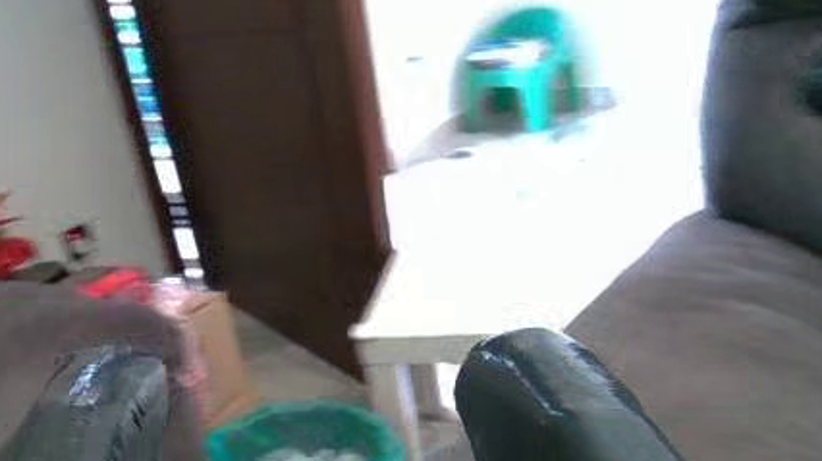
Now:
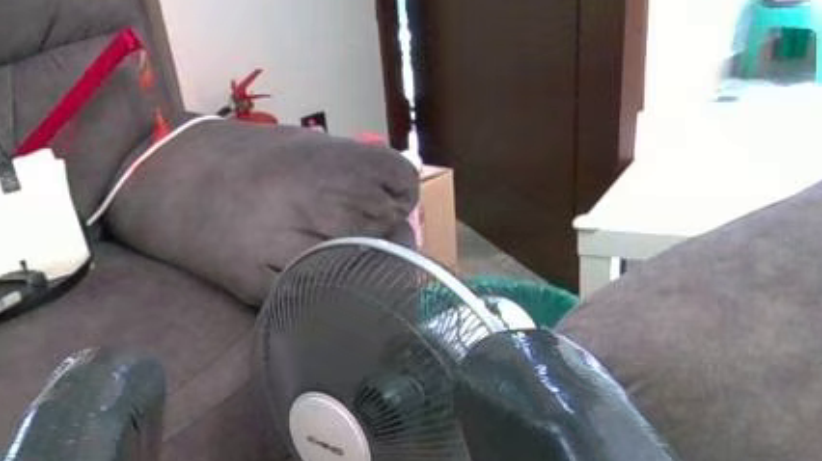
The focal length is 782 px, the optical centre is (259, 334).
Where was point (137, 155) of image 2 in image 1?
out of view
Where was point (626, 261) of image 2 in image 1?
[414, 367]
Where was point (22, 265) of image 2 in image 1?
out of view
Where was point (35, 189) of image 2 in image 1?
out of view
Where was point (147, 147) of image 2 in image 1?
out of view
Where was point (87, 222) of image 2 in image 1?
out of view
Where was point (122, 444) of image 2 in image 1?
on the gripper
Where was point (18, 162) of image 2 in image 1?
out of view
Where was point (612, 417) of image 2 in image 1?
on the gripper
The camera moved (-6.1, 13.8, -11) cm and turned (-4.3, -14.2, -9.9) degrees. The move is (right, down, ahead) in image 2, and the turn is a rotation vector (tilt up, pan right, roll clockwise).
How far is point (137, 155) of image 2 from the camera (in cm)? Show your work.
Same point in image 1: out of view, so can't triangulate
Depth ≈ 125.7 cm
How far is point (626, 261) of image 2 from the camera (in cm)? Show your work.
Same point in image 1: (414, 367)
Lens distortion: small
Without the rotation = (414, 367) rotated by (4.3, 14.2, 9.9) degrees = (625, 355)
Shift in y = 355 - 261 = 94 px
Pixels from centre = 355 - 334 = 21 px
Depth = (focal length × move down - pixels from centre × move ahead) / shift = (782 × 13.8 - 21 × (-11)) / 94 = (10791.6 - (-231)) / 94 = 11022.6 / 94 = 117.3 cm
